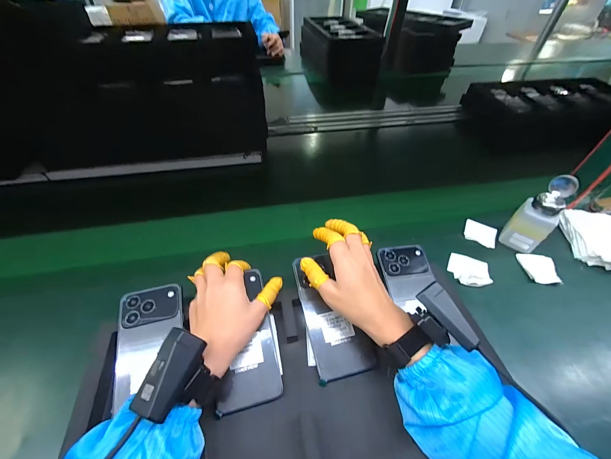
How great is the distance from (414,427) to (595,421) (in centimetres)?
24.3

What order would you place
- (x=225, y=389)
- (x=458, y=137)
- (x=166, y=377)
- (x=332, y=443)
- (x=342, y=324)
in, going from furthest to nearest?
(x=458, y=137) → (x=342, y=324) → (x=225, y=389) → (x=332, y=443) → (x=166, y=377)

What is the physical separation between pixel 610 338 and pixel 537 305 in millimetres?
87

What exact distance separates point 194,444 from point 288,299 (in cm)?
18.2

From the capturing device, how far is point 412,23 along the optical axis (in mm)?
1179

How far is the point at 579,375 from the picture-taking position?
13.77 inches

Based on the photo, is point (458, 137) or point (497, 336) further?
point (458, 137)

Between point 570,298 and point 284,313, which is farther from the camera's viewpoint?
point 570,298

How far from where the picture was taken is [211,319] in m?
0.307

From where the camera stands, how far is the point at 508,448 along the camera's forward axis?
22.3cm

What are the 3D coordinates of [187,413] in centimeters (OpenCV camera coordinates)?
(-11.0, 17.3, 25.3)

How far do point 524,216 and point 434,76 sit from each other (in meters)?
0.986

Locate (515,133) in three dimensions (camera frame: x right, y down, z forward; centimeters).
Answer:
(61.5, -27.9, 78.8)

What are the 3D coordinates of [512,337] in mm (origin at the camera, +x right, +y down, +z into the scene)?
(308, 160, 400)

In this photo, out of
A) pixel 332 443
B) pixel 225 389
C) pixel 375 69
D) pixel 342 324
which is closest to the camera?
pixel 332 443

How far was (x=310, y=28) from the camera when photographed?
1166 mm

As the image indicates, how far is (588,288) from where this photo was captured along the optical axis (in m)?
0.424

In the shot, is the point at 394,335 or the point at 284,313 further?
the point at 284,313

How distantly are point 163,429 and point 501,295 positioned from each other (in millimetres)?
485

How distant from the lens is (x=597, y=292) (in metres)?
0.421

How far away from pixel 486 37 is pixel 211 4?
191.5 cm

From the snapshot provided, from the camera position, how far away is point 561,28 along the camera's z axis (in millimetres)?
1758

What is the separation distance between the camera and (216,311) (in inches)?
12.30
